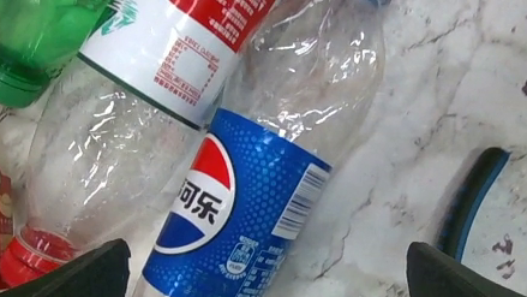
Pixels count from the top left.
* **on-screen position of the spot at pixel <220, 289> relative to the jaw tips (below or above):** below
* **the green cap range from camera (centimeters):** 22.5
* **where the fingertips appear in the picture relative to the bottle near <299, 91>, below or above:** below
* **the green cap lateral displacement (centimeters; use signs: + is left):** 12.6
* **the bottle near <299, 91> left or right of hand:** right
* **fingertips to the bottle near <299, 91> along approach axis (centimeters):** 6.8
